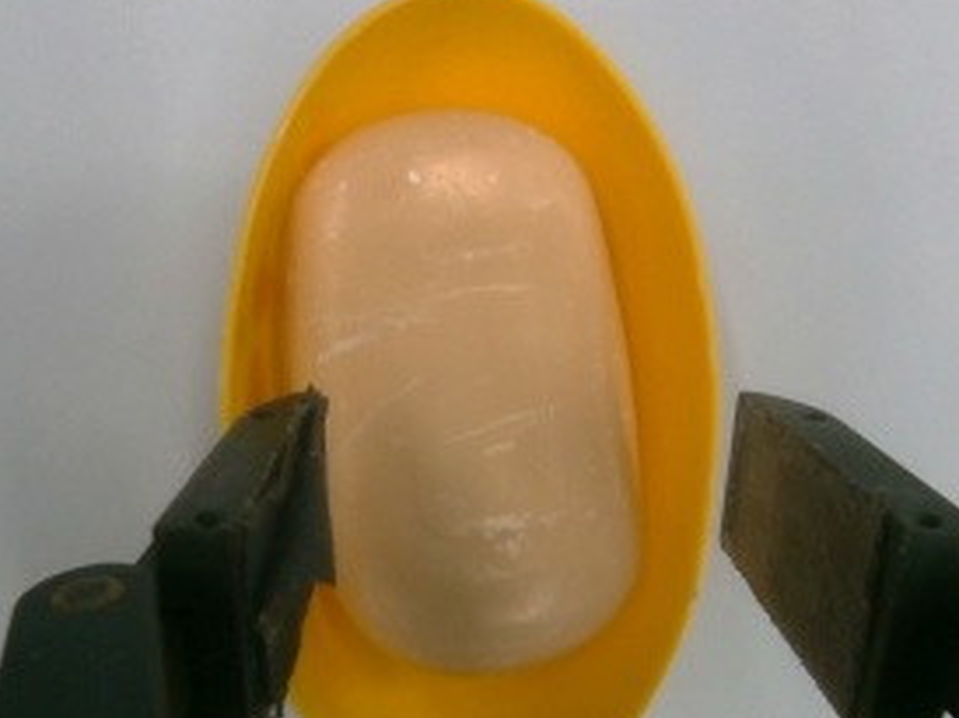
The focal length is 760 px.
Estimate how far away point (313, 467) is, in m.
0.094
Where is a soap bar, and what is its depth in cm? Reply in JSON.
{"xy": [470, 397], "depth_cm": 12.8}
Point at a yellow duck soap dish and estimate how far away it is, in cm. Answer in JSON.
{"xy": [687, 271], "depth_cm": 15.4}
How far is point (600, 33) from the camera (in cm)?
17.6
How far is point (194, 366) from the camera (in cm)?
16.3
